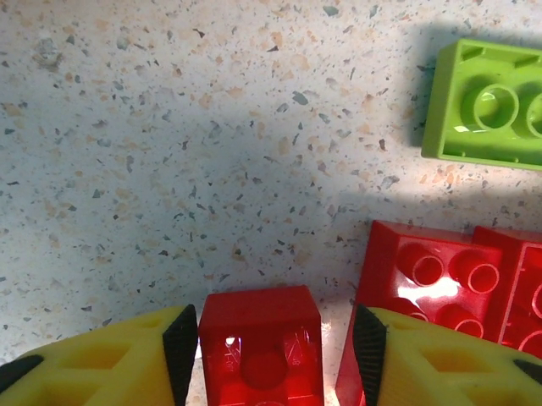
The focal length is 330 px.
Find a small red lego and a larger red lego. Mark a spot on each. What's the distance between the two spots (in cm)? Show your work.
Small red lego: at (258, 338), depth ≈ 8.5 cm
Larger red lego: at (432, 275), depth ≈ 9.0 cm
Difference in the image plane ≈ 5.0 cm
Depth difference = 9.0 − 8.5 = 0.5 cm
Total distance = √(difference in the image plane² + depth difference²) = √(5.0² + 0.5²) = 5.0 cm
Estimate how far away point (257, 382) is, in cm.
8.7
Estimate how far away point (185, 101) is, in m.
0.10
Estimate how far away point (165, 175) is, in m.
0.10
